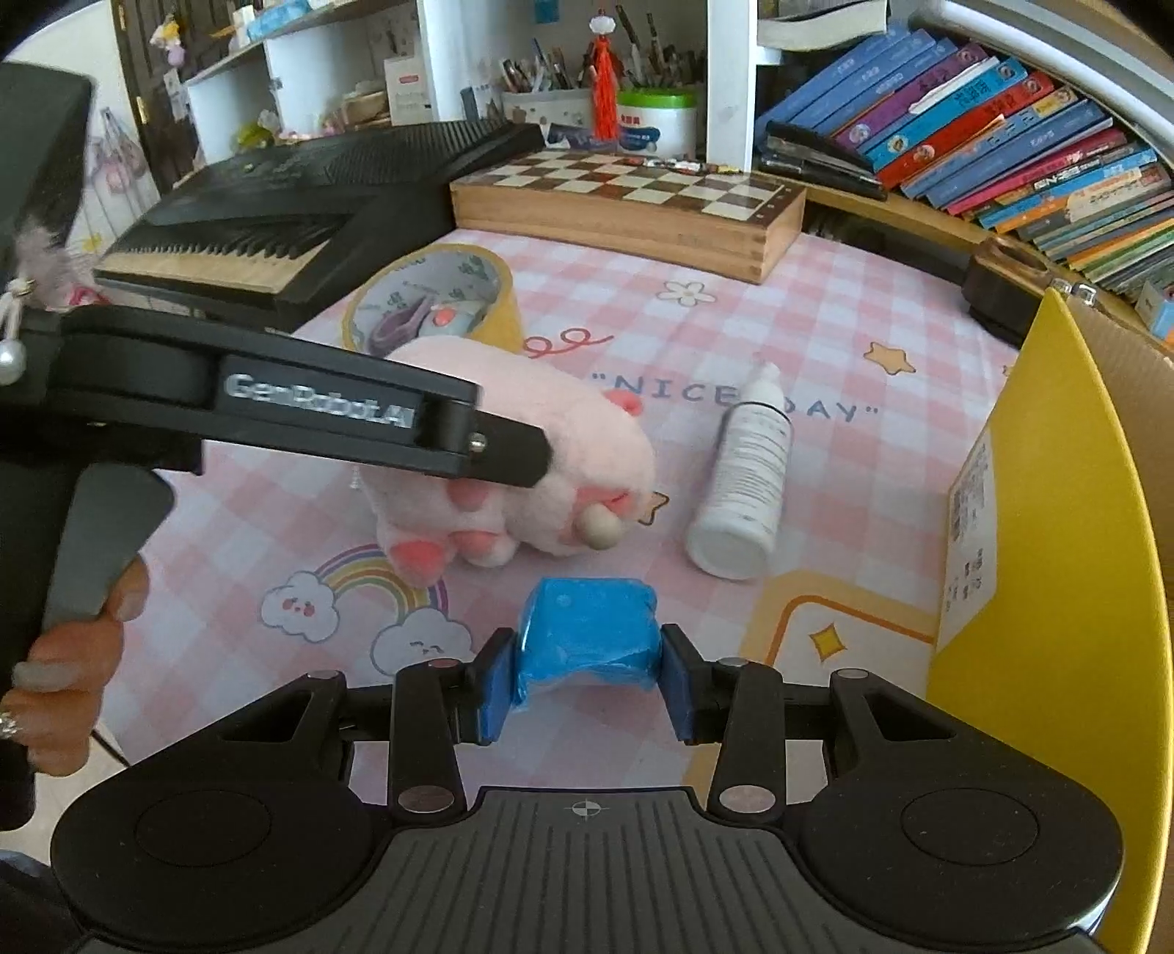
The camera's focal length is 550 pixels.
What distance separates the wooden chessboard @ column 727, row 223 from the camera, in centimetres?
33.9
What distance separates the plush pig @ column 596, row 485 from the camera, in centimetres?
17.8
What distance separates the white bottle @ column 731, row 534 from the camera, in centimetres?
18.9
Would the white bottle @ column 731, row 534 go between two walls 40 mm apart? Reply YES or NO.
YES
